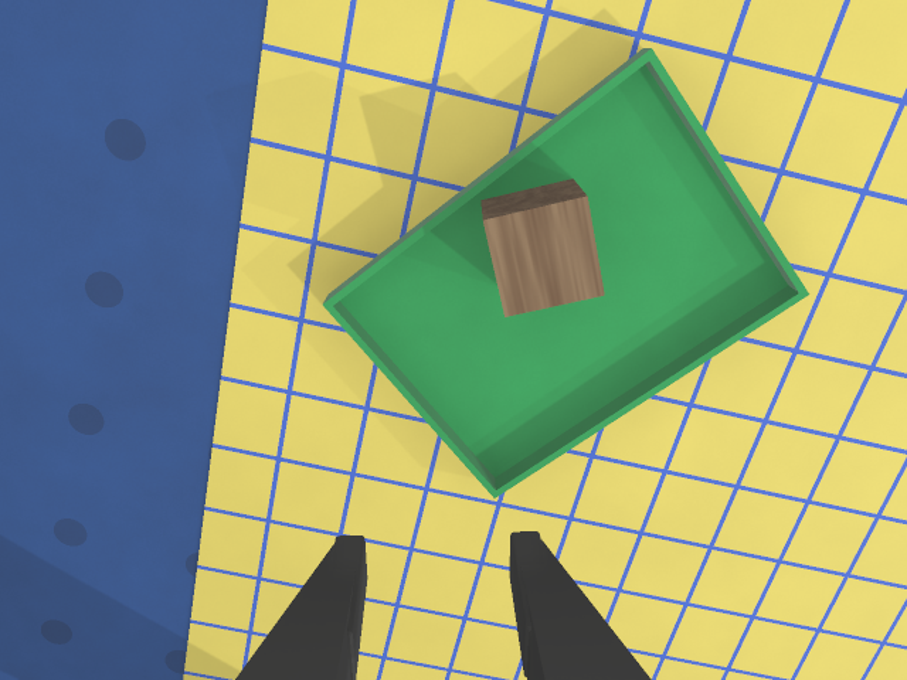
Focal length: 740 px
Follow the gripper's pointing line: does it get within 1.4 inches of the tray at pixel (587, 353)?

No

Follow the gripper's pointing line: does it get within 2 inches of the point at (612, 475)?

No

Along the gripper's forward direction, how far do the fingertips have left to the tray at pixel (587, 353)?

5.2 inches

